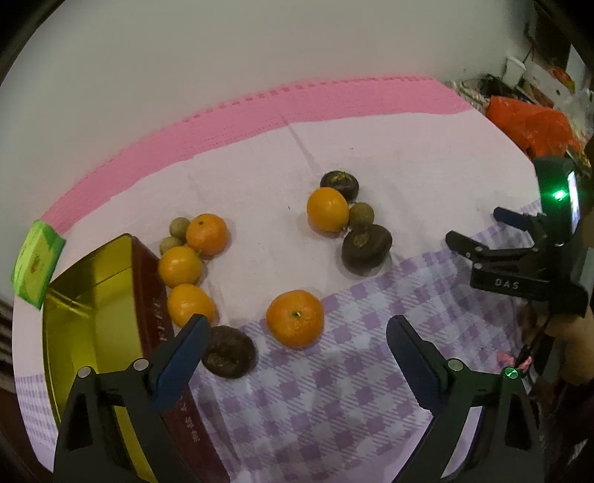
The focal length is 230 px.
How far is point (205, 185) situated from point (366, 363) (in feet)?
0.887

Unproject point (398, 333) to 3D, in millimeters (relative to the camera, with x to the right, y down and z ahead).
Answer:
(45, 37, 90)

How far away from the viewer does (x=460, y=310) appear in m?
0.177

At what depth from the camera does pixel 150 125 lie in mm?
344

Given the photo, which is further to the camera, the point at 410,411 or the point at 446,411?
the point at 410,411

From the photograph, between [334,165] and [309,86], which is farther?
[309,86]

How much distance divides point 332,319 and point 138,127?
493 millimetres

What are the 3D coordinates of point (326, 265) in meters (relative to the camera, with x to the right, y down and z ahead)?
(0.027, 0.013, 0.210)

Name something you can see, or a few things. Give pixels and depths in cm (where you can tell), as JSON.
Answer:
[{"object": "orange mandarin", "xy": [295, 318], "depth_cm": 16.0}, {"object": "gold-lined tin", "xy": [93, 316]}, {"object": "checked tablecloth", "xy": [334, 401], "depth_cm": 15.1}, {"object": "dark brown fruit", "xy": [229, 351], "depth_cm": 15.4}]

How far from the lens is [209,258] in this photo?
0.719ft

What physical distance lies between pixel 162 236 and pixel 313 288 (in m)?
0.181

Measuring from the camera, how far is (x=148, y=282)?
0.175 metres

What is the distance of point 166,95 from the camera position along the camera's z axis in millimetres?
306

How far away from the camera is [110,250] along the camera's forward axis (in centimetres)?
18.2

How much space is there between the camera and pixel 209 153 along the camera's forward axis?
30.6cm

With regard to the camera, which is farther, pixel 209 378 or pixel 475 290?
pixel 475 290

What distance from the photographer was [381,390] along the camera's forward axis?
0.497 feet

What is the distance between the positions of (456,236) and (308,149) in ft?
0.712
